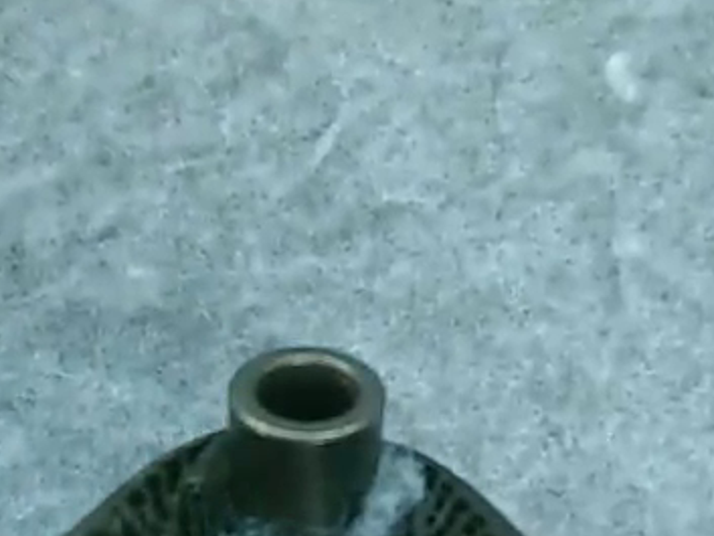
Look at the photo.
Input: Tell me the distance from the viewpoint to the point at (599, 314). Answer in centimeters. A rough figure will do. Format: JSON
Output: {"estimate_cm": 15}
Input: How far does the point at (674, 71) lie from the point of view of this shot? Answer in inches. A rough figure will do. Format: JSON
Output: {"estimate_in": 6}
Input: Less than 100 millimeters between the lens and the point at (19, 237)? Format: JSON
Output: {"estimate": false}
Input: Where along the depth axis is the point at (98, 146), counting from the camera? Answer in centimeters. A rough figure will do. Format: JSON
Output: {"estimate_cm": 18}
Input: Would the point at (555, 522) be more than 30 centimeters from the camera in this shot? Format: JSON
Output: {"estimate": false}
